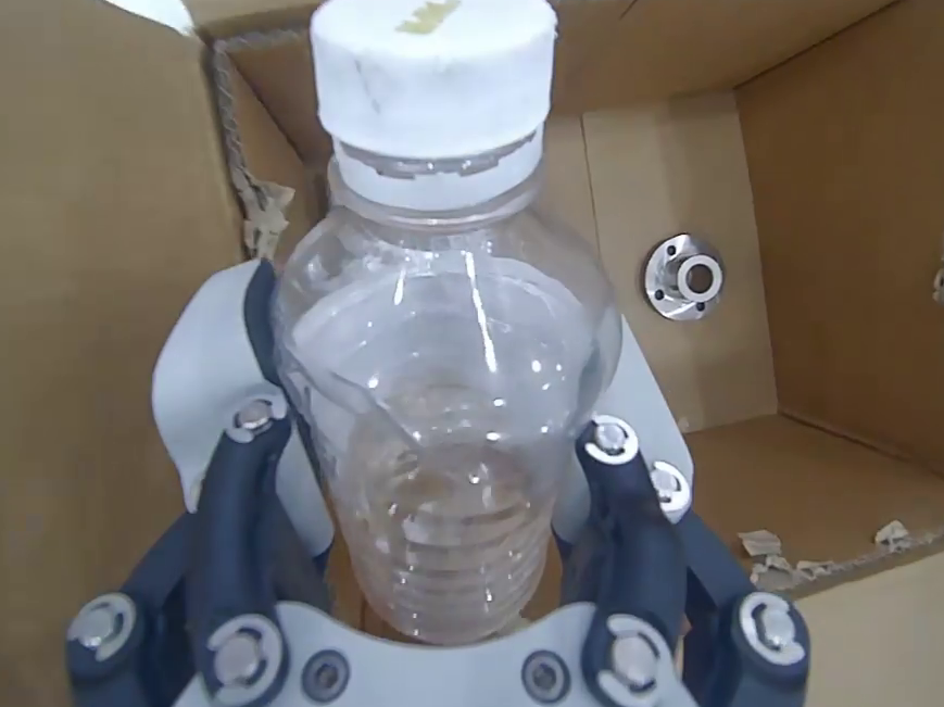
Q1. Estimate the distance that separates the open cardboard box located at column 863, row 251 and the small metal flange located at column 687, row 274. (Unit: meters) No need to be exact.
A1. 0.10 m

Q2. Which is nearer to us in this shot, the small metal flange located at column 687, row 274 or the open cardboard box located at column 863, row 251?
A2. the open cardboard box

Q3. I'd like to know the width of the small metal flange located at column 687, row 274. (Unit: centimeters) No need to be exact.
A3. 5 cm

